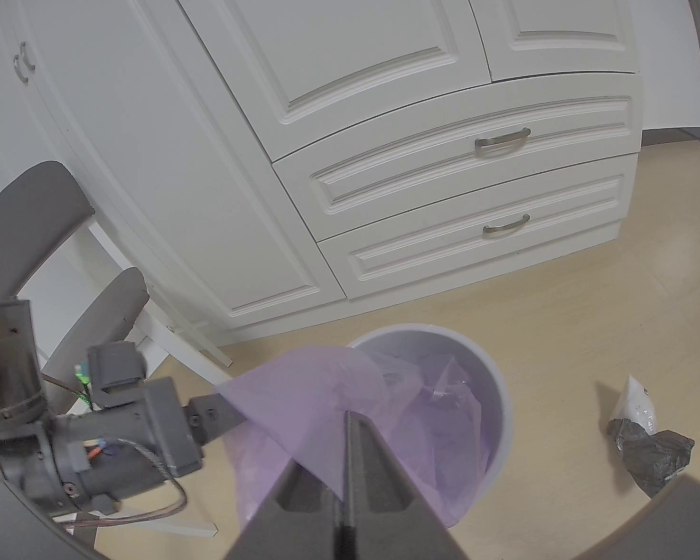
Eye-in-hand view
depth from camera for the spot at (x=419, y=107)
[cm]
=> 34.0 centimeters
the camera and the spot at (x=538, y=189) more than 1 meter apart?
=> no
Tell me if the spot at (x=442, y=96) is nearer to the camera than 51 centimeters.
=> yes
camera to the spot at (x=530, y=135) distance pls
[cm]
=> 34.8 centimeters
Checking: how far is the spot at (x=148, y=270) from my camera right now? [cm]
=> 55.4 centimeters
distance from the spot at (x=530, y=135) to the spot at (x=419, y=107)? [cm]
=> 21.2 centimeters
